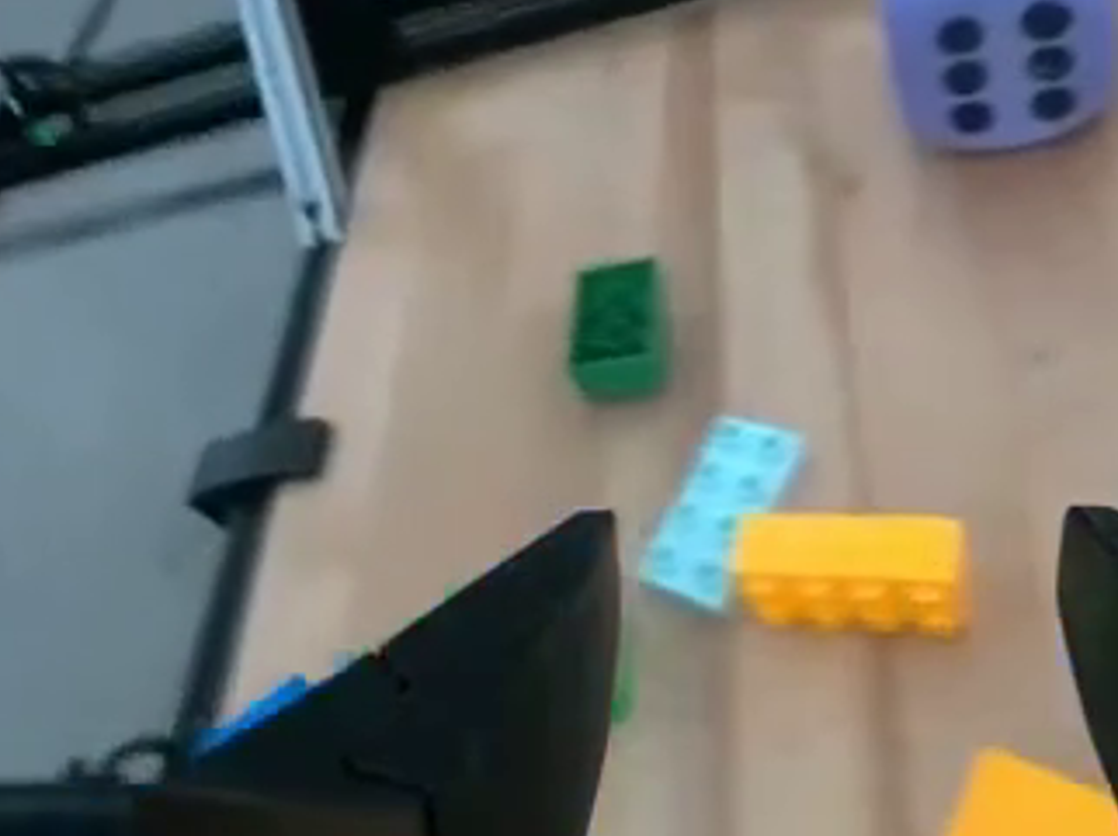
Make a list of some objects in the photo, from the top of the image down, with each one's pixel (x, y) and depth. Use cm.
- green toy brick: [619, 341], 40.1 cm
- light blue toy brick: [741, 466], 36.8 cm
- orange toy brick: [817, 570], 31.5 cm

